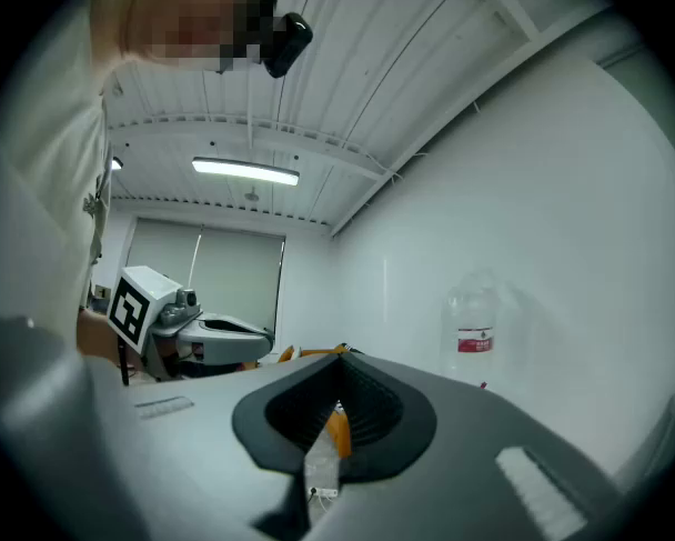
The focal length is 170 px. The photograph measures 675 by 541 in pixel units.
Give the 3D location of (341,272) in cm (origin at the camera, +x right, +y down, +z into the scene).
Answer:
(7.0, 4.0, 303.6)

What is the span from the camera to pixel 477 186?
886 mm

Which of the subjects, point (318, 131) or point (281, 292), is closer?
point (318, 131)

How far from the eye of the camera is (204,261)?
2740mm

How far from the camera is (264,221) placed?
119.74 inches

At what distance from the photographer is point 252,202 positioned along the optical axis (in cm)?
265.7

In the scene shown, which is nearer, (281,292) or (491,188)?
(491,188)

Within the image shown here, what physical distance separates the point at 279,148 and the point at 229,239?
2.285 meters

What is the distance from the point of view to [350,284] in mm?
2644

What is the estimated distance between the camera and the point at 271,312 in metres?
3.032

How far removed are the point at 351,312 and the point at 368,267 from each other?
757 millimetres

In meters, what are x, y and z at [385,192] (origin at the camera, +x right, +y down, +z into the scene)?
(0.617, -1.003, 2.004)

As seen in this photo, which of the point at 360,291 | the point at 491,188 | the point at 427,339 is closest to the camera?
the point at 491,188

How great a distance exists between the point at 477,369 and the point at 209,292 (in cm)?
369.3

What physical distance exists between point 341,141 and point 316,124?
1.003 ft

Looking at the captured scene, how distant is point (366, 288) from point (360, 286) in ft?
0.631

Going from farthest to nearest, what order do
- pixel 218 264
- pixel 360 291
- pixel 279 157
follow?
pixel 218 264, pixel 360 291, pixel 279 157

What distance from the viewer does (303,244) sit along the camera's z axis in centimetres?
324.3

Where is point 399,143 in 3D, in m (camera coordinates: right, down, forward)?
(0.627, -1.309, 1.432)

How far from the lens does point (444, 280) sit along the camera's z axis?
1120 millimetres

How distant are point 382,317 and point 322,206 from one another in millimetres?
2036

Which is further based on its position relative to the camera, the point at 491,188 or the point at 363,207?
the point at 363,207

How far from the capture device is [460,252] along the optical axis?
3.340 feet
